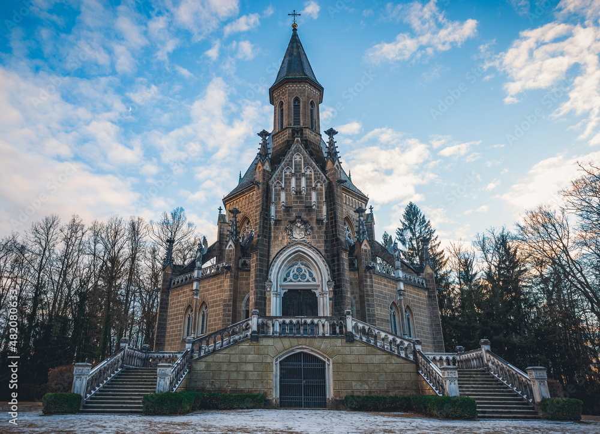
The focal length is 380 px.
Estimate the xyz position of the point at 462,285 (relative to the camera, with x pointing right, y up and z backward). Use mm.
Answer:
(16961, -7091, -39969)

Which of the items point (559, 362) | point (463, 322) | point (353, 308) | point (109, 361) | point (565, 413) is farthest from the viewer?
point (463, 322)

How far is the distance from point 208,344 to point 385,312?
1030 centimetres

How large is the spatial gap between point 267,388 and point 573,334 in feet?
71.3

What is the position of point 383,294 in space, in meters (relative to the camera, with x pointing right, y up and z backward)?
(4.92, -4.60, -22.75)

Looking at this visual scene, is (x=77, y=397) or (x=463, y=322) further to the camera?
(x=463, y=322)

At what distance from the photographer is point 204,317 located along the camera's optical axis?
2314cm

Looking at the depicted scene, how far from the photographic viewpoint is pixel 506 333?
30.3 meters

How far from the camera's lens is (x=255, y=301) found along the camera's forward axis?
19766mm

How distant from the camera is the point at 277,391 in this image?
52.1 ft

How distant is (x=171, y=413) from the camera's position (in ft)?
40.0

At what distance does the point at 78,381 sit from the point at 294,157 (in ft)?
52.1

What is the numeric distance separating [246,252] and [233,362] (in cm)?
793

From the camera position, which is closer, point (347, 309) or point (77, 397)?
point (77, 397)

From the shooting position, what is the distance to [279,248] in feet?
69.9

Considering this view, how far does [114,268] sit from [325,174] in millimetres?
21258

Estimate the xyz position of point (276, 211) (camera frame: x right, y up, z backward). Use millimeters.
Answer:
(-1378, 296, -22312)

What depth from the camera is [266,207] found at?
22.3m

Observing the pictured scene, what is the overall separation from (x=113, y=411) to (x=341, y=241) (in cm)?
1293

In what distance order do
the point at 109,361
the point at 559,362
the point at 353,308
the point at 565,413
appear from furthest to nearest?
the point at 559,362
the point at 353,308
the point at 109,361
the point at 565,413

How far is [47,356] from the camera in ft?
86.1

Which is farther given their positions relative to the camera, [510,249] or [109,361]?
[510,249]

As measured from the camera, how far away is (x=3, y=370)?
24531mm
